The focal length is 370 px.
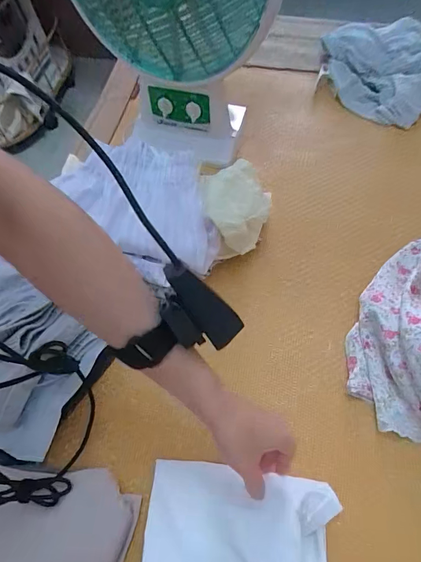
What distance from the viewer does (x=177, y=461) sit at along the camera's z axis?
41.3 centimetres

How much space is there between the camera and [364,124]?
705 millimetres

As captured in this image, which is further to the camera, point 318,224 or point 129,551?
point 318,224

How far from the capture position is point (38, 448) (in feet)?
1.397

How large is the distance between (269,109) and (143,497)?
699 millimetres

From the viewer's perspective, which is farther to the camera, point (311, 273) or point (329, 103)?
point (329, 103)

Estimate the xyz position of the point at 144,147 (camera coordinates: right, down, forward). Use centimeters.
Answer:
(-9.2, -18.2, 57.1)

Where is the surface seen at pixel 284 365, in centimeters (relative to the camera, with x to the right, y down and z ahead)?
(9.9, 11.6, 48.1)

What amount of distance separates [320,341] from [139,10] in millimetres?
496

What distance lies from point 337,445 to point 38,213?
395mm

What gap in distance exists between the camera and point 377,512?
0.375 meters

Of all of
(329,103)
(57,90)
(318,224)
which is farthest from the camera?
(57,90)

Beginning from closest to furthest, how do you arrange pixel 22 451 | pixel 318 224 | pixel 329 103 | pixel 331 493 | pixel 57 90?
pixel 331 493, pixel 22 451, pixel 318 224, pixel 329 103, pixel 57 90

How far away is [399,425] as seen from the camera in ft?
1.336

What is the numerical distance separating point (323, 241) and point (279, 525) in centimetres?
40.5

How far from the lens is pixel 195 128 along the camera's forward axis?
0.688 metres

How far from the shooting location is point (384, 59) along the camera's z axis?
731mm

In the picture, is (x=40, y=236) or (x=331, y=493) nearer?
(x=40, y=236)

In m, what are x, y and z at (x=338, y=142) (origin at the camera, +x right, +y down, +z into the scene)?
(0.227, -0.236, 0.687)

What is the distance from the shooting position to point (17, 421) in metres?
0.417

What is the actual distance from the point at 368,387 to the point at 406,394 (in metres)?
0.044

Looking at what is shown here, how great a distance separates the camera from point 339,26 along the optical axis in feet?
2.635

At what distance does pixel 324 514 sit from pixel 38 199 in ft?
1.282
